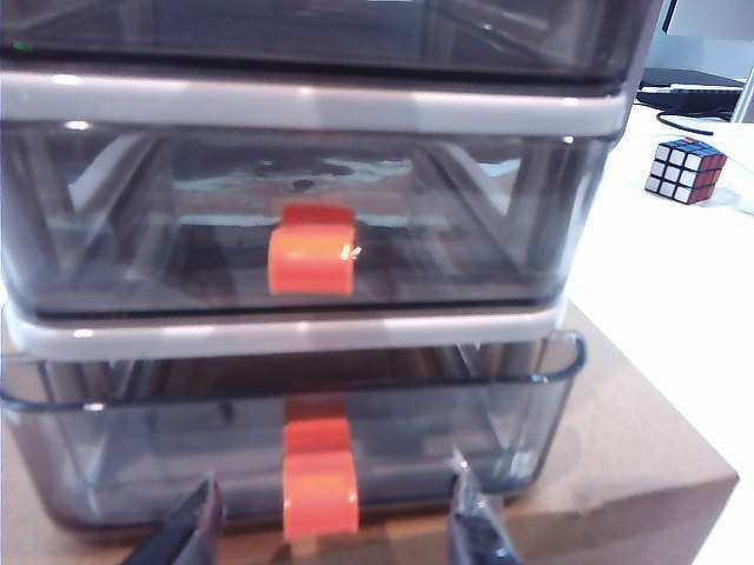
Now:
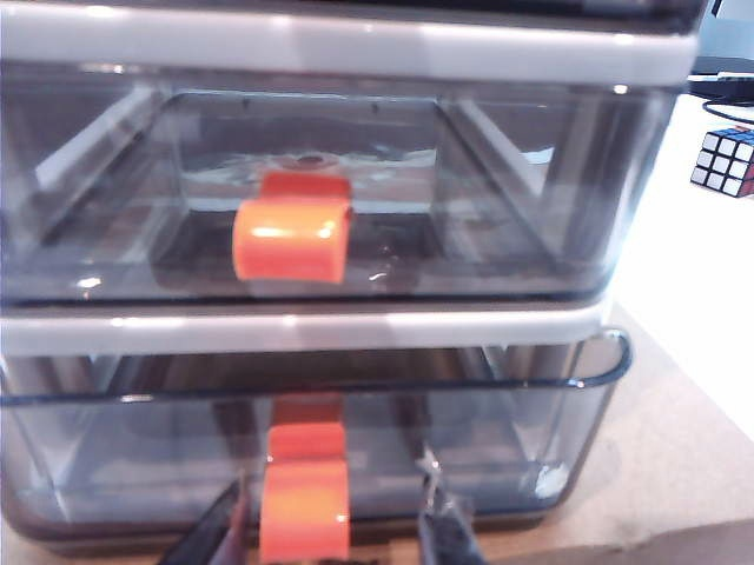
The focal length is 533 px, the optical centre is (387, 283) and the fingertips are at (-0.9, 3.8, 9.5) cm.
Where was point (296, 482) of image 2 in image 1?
[310, 471]
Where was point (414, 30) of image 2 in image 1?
[407, 97]
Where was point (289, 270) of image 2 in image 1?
[313, 285]
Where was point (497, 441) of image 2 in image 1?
[475, 431]
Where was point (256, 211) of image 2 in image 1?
[285, 238]
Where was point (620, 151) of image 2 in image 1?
[568, 185]
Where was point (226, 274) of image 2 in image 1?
[249, 289]
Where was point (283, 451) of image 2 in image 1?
[298, 444]
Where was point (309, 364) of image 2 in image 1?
[301, 365]
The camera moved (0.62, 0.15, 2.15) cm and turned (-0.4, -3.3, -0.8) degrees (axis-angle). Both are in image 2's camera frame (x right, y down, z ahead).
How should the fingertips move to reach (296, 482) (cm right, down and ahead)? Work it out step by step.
In image 1: (310, 471)
Lens distortion: small
Corrected for the turn = (310, 471) rotated by (0.4, 3.3, 0.8) degrees = (339, 465)
Parallax in x = 339 - 296 = 43 px
Pixels from centre = 339 - 387 = -48 px
Depth = (focal length * move right - pixels from centre * move ahead) / parallax = (533 * 0.62 - (-48) * 2.15) / 43 = (330.46 - (-103.2)) / 43 = 433.66 / 43 = 10.1 cm
Right of the camera = (x - centre x) * depth / focal length = (296 - 387) * 10.1 / 533 = -1.7 cm
Down from the camera = (y - centre y) * depth / focal length = (482 - 283) * 10.1 / 533 = 3.8 cm
From the fingertips = (right, down, depth) - fingertips = (-1.7, 3.8, 10.1) - (-0.9, 3.8, 9.5) = (-0.8, 0.0, 0.6) cm
Would closing now pinch that exact spot? maybe
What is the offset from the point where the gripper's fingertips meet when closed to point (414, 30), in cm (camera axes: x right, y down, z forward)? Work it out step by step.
In image 1: (407, 97)
Lens distortion: small
Corrected for the turn = (407, 97) rotated by (0.4, 3.3, 0.8) degrees = (441, 93)
Parallax in y = 93 - 30 = 63 px
Pixels from centre = 93 - 283 = -190 px
Depth = (focal length * move down - pixels from centre * move ahead) / parallax = (533 * 0.15 - (-190) * 2.15) / 63 = (79.95 - (-408.5)) / 63 = 488.45 / 63 = 7.8 cm
Right of the camera = (x - centre x) * depth / focal length = (414 - 387) * 7.8 / 533 = 0.4 cm
Down from the camera = (y - centre y) * depth / focal length = (30 - 283) * 7.8 / 533 = -3.7 cm
From the fingertips = (right, down, depth) - fingertips = (0.4, -3.7, 7.8) - (-0.9, 3.8, 9.5) = (1.3, -7.5, -1.7) cm
Would closing now pinch that exact spot? no
